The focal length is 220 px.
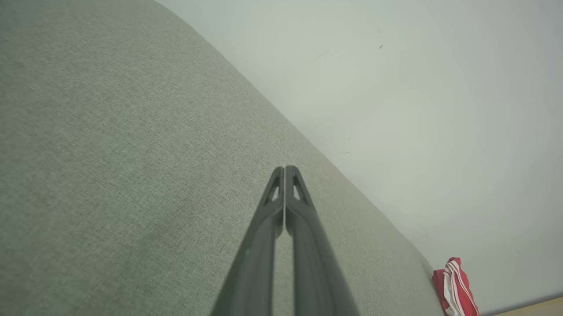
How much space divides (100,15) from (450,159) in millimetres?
856

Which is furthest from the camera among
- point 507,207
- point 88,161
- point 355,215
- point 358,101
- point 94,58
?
point 507,207

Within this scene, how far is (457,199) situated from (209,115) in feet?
2.783

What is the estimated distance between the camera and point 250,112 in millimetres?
337

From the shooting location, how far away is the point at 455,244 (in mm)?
822

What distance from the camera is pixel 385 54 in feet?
1.701

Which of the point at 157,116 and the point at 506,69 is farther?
the point at 506,69

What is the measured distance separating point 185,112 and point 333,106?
45.6 centimetres

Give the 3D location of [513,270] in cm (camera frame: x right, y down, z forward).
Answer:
(101.6, 45.1, 86.7)

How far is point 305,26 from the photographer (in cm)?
50.8

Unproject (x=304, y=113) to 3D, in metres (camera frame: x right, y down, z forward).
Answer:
(0.067, -0.158, 0.619)

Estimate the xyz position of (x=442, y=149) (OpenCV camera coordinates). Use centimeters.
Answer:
(48.5, -5.5, 62.9)

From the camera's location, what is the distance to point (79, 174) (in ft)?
0.455

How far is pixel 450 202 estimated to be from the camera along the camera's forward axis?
2.375ft

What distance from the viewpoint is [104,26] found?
23.6 centimetres

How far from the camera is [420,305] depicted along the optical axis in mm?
386

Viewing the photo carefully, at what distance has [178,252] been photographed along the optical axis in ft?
0.518

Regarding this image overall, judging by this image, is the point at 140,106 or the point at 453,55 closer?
the point at 140,106

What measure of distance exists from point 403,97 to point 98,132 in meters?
0.641

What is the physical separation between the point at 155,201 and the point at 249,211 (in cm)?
8.8

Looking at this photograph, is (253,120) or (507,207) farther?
(507,207)

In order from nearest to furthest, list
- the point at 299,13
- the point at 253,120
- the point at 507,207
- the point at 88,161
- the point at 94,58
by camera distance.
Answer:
the point at 88,161 < the point at 94,58 < the point at 253,120 < the point at 299,13 < the point at 507,207

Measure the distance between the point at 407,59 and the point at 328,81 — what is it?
0.647 ft
